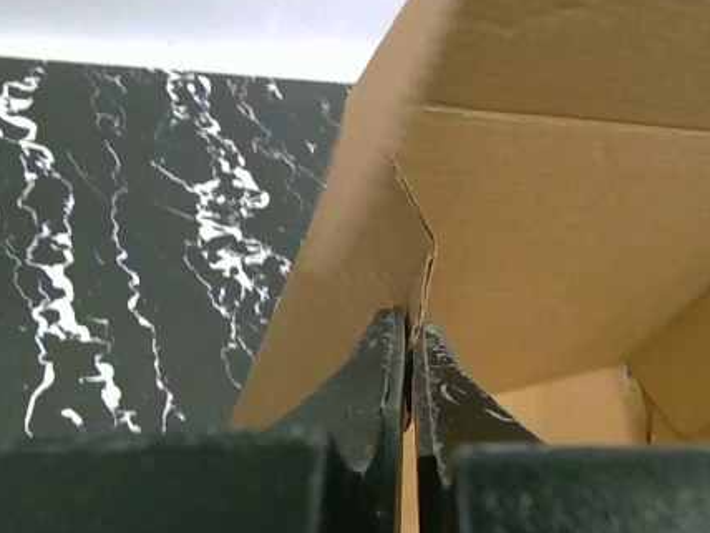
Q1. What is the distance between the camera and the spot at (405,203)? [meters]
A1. 0.147 m

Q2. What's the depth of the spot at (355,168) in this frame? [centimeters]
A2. 16.7 cm

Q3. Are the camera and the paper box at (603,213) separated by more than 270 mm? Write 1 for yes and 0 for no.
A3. 0

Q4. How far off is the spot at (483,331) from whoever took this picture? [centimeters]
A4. 26.6 cm

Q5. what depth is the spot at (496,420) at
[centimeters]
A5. 8.5 cm

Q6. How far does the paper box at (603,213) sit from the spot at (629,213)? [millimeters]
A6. 13 mm

